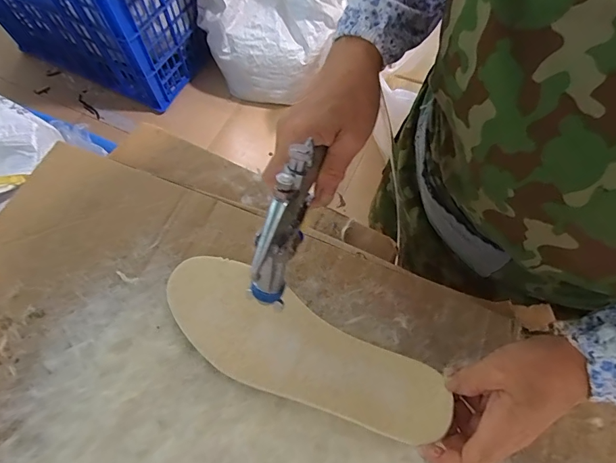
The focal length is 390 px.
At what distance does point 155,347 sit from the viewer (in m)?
0.361

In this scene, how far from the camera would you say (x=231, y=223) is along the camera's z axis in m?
0.421

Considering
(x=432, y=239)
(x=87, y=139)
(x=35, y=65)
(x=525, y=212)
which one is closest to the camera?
(x=525, y=212)

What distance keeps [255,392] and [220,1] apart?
47.64 inches

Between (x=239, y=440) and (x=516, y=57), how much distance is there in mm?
338

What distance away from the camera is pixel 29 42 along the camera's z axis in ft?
4.520

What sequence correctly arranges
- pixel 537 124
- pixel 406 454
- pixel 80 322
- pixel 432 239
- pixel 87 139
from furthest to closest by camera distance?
1. pixel 87 139
2. pixel 432 239
3. pixel 80 322
4. pixel 406 454
5. pixel 537 124

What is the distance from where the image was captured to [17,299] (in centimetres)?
38.0

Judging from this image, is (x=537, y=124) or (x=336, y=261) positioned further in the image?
(x=336, y=261)

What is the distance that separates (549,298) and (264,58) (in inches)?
45.15

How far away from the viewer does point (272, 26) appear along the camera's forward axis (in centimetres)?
121.7

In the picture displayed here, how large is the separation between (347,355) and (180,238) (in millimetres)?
206

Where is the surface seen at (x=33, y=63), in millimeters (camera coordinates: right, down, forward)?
(-1028, -627, 1442)

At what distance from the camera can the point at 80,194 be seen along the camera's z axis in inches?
17.03

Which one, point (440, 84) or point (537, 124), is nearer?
point (537, 124)

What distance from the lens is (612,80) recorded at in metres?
0.183

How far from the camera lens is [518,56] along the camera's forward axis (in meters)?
0.207

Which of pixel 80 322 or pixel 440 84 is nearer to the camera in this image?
pixel 440 84

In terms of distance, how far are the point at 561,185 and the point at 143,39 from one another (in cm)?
126.4

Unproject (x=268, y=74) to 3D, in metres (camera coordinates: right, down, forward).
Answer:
(-0.131, -0.522, 1.297)

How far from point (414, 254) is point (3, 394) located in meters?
0.463

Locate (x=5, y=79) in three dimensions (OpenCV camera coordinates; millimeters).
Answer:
(-1111, -558, 1415)

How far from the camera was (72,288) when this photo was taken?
0.385 metres
